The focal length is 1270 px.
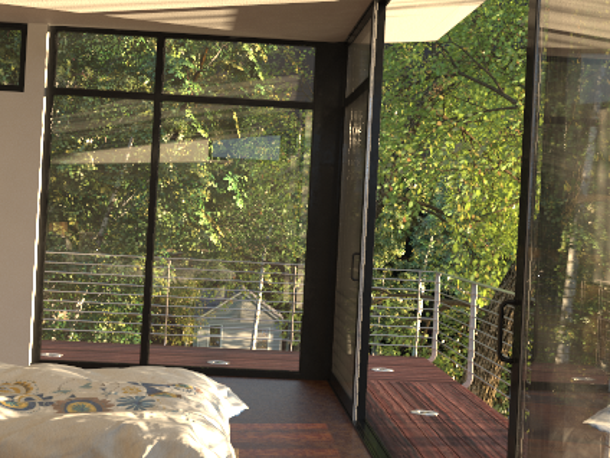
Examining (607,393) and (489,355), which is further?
(489,355)

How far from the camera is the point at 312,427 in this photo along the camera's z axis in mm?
7272

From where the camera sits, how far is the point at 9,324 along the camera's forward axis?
9.13 m

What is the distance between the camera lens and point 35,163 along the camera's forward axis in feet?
30.0

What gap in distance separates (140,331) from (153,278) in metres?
0.40

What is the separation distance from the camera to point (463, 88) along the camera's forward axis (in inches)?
577

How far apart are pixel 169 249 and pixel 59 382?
5054mm

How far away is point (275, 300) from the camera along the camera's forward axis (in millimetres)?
9350

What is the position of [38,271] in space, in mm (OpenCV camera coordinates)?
(-1935, 306, 9240)

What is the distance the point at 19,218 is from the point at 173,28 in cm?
187

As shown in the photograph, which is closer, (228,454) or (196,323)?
(228,454)

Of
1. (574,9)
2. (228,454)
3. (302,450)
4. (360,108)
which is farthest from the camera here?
(360,108)

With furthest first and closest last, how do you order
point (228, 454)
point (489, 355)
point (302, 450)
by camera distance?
1. point (489, 355)
2. point (302, 450)
3. point (228, 454)

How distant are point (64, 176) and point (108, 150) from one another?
373 millimetres

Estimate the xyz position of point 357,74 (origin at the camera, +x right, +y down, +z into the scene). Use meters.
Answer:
(0.34, -1.01, 8.30)

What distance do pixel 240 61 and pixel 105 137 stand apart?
1135 millimetres

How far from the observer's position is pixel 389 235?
4549 centimetres

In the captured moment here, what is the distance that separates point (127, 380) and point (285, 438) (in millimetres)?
2459

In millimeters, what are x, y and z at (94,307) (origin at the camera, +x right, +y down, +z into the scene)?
(-1533, 568, 9271)

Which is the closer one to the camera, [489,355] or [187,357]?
[187,357]

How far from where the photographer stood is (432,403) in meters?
8.39

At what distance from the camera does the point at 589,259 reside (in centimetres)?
278

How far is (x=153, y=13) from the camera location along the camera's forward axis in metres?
7.17
